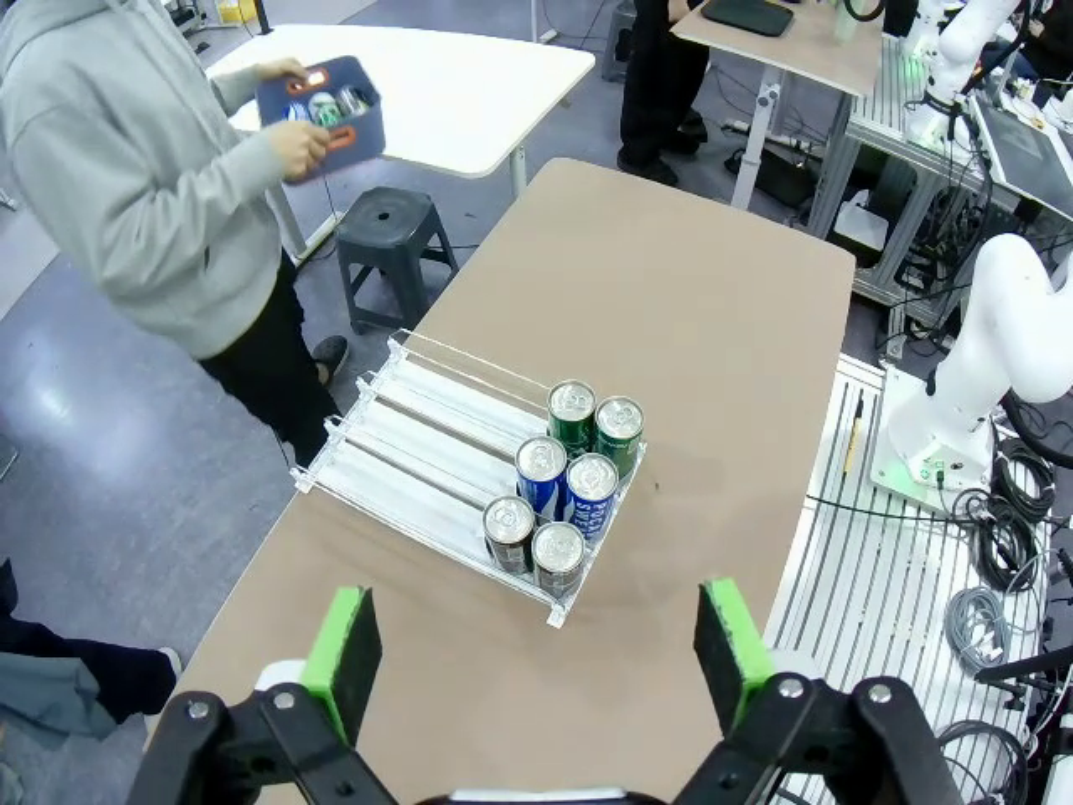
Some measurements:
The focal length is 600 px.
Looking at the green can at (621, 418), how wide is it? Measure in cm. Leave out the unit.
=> 4.5
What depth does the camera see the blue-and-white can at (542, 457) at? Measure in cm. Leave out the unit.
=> 60.3
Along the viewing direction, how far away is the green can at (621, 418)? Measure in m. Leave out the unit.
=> 0.624
